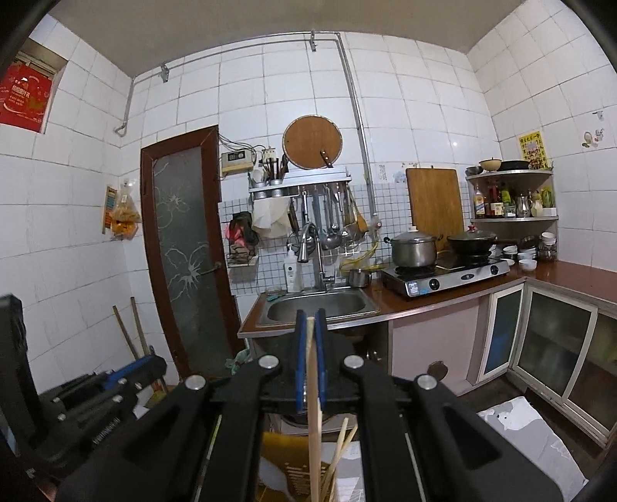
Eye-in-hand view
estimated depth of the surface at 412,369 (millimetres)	997
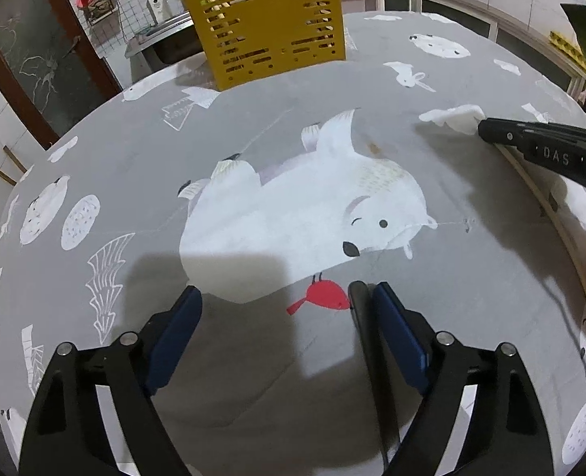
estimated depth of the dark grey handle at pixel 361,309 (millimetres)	112
